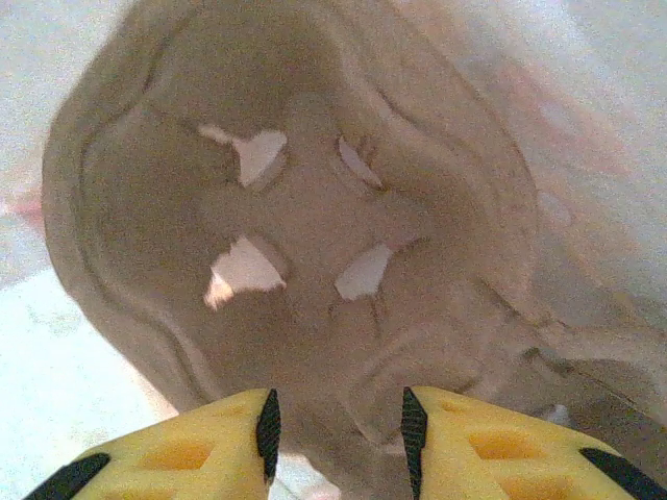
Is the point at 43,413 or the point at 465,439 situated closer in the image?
the point at 465,439

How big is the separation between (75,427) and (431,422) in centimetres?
20.0

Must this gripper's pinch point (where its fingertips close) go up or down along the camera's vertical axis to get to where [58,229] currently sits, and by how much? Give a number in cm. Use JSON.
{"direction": "up", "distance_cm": 4.1}

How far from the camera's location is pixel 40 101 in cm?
15.5

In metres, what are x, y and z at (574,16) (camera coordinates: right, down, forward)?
(0.073, -0.071, 0.123)

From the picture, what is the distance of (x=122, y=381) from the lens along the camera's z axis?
0.186m

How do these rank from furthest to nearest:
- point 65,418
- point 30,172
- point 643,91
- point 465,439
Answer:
point 65,418 → point 30,172 → point 643,91 → point 465,439

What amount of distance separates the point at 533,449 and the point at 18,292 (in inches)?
8.29

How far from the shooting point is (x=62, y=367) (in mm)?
189

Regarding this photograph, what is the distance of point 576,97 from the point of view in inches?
5.06

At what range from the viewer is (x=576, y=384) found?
0.132 m

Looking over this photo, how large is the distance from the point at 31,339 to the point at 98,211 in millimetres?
120

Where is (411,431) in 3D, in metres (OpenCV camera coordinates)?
(0.016, 0.039, 0.086)

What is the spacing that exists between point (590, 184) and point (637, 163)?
0.015 metres

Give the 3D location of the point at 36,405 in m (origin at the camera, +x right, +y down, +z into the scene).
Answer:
(-0.147, 0.077, 0.197)

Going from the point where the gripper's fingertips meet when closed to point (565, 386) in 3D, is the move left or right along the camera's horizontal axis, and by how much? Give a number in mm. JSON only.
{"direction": "right", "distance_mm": 74}

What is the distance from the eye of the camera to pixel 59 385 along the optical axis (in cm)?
19.2

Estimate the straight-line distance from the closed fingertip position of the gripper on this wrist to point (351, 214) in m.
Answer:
0.063

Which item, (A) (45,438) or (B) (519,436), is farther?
(A) (45,438)

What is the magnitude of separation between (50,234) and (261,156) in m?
0.063

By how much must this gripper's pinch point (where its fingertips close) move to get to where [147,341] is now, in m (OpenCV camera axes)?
(-0.052, -0.011, 0.015)

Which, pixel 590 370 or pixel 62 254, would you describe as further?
pixel 590 370

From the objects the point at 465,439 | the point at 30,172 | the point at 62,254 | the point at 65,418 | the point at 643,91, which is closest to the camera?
the point at 465,439

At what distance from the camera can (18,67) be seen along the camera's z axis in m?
0.153

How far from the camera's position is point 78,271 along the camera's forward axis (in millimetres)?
106

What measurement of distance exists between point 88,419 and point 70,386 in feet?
0.060

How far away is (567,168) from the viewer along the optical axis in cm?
13.4
